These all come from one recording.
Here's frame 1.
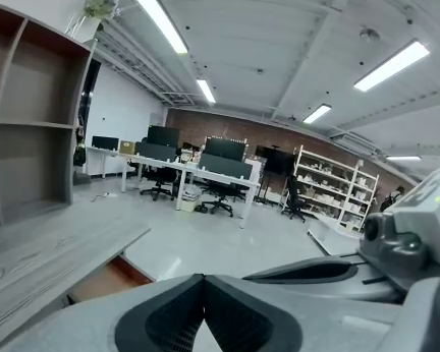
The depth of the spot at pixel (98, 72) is 2.53 m.
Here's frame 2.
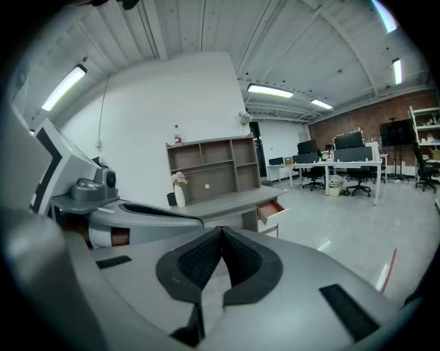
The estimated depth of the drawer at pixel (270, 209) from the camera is 0.81 m.
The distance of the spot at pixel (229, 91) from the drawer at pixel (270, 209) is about 1.41 m.
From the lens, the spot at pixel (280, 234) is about 1.15 m away.
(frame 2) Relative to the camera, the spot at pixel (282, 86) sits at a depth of 2.03 m.
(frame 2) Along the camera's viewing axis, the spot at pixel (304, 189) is 2.54 m out.
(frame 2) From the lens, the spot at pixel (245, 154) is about 1.16 m away.
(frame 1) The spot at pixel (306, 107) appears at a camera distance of 3.70 m.
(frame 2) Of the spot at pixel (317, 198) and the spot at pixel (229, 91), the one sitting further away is the spot at pixel (317, 198).
